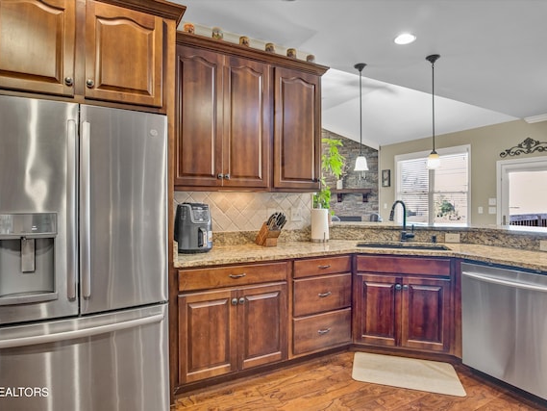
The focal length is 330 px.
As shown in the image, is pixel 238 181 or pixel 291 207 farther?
pixel 291 207

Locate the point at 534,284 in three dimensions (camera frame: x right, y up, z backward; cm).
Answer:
(159, -48, -200)

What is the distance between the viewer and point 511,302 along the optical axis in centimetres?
210

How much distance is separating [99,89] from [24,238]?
0.84 meters

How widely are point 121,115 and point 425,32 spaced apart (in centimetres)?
252

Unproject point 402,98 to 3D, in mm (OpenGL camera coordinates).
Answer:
(2291, 1899, -5814)

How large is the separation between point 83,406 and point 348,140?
8.04 m

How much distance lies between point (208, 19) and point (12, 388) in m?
2.67

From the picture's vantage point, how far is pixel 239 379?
7.45ft

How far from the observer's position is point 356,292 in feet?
8.66

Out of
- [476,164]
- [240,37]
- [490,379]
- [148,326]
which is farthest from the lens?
[476,164]

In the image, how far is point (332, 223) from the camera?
10.8ft

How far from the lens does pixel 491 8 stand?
240cm

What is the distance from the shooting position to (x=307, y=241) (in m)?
3.15

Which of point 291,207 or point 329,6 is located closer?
point 329,6

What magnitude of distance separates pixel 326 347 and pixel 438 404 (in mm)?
810

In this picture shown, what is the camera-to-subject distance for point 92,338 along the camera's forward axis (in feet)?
5.31

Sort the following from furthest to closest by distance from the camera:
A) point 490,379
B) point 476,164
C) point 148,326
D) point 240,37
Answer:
point 476,164 → point 240,37 → point 490,379 → point 148,326

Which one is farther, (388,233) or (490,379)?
(388,233)

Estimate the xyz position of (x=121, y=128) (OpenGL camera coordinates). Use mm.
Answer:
(-806, 408, -1716)

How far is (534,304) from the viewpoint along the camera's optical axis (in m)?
2.00

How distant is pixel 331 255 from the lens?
2.56 m

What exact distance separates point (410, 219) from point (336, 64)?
533 centimetres
